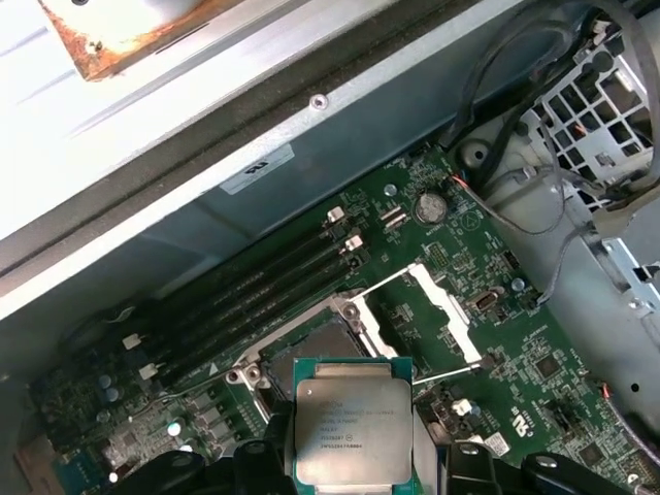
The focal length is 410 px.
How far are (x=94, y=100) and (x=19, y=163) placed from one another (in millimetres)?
71

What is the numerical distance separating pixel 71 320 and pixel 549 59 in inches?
10.81

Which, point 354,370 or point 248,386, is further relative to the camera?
point 248,386

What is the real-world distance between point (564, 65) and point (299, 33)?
0.179 m

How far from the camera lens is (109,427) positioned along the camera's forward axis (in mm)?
251

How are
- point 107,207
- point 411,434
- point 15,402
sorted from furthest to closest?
point 15,402 → point 411,434 → point 107,207

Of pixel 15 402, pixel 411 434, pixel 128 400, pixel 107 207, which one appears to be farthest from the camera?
pixel 128 400

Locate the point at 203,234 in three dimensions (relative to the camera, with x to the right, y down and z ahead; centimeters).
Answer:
(-5.9, -0.8, 19.1)

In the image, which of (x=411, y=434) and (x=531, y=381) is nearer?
(x=411, y=434)

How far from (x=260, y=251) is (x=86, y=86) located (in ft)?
0.606

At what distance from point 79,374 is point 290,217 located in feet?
0.543

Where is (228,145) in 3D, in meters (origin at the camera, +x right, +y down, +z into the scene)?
(-0.028, -0.030, 0.113)

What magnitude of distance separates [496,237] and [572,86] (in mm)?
95

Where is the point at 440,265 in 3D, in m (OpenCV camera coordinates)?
(0.070, 0.008, 0.260)

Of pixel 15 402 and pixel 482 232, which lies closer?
pixel 15 402

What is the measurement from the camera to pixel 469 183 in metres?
0.278

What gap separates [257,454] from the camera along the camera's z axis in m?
0.106

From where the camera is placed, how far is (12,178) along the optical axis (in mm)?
290

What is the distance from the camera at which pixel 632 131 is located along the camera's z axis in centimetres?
20.6

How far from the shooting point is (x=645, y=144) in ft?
0.668

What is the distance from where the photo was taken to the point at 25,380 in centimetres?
23.7

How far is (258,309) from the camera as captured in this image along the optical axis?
25.5 centimetres

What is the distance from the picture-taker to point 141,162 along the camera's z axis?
0.365 ft
